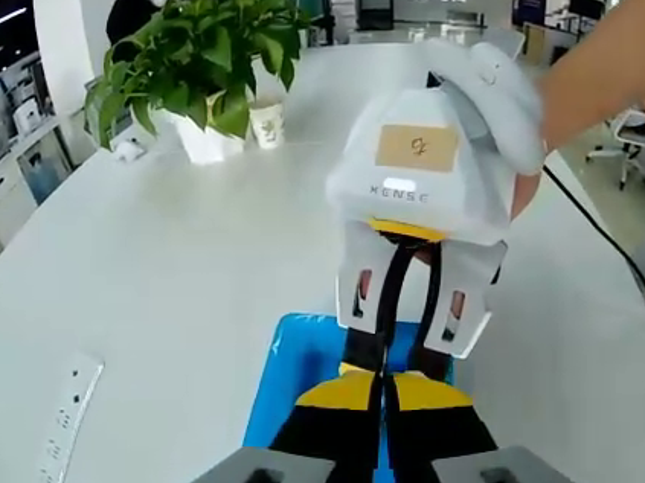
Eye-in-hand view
Input: the point at column 311, row 84 or the container at column 287, row 364 nearer to camera
Output: the container at column 287, row 364
Input: Depth estimate for the point at column 163, row 290, please.
Output: about 34 cm
Input: Is it the case that the point at column 131, row 358 lies farther from the camera than the point at column 625, row 378?
Output: yes
Input: Distance of the point at column 203, row 395 from the lens?
Output: about 24 cm
Input: I'm wondering how far the container at column 287, row 364 is from the point at column 203, row 395.
Output: about 9 cm
Input: What's the range from the camera to the point at column 374, row 17?
Output: about 491 cm
